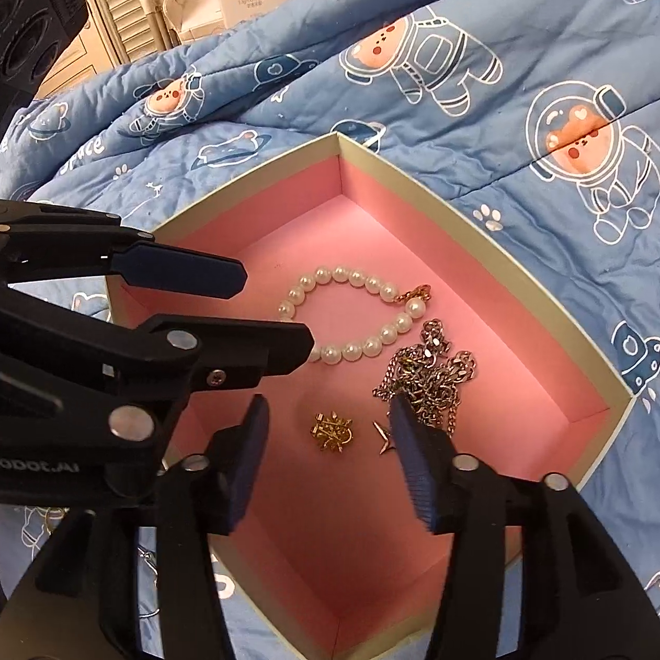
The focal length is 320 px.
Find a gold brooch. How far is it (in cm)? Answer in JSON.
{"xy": [333, 431], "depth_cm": 13.5}
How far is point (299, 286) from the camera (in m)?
0.17
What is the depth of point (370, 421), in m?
0.14
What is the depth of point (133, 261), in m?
0.11
